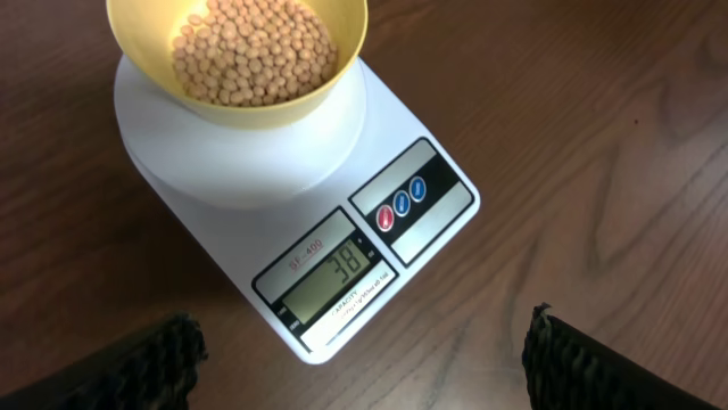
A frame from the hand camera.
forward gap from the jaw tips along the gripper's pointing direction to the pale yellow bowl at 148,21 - 0.13 m
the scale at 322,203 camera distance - 0.22 m
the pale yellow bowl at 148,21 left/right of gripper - Left
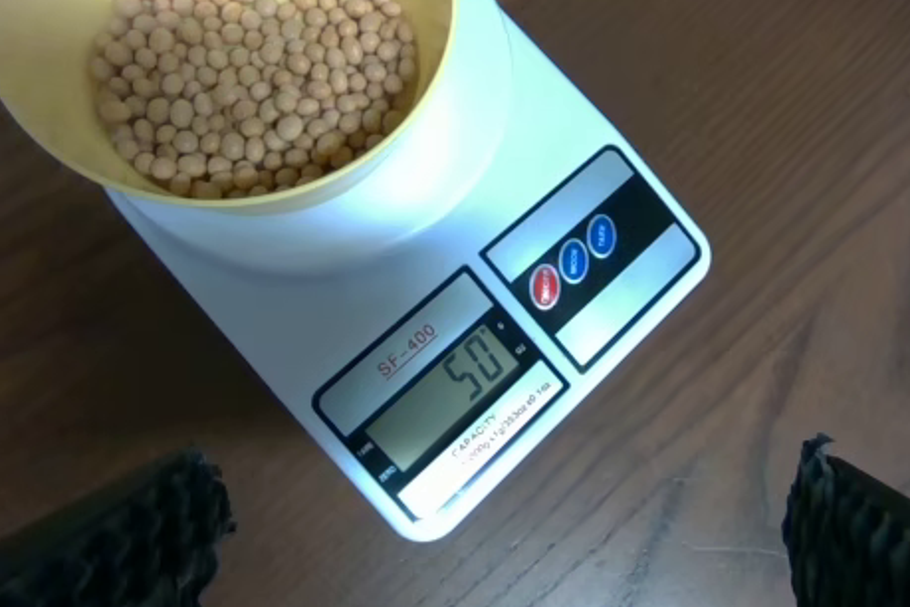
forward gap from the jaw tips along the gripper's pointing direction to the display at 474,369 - 0.11 m
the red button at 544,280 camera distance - 0.23 m
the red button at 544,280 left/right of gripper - Right
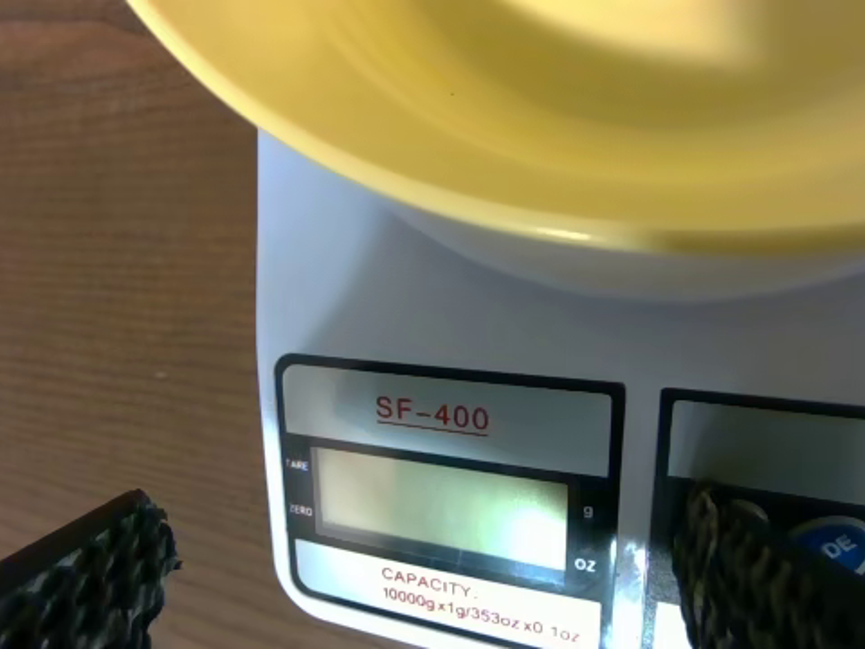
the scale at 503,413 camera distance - 0.10 m
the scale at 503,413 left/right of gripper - Right
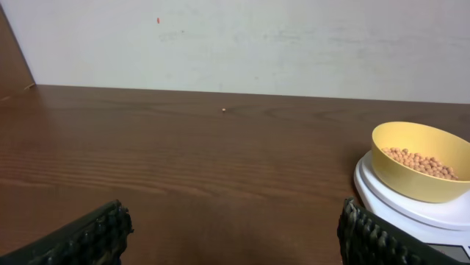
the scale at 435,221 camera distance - 0.25 m
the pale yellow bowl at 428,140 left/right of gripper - Right
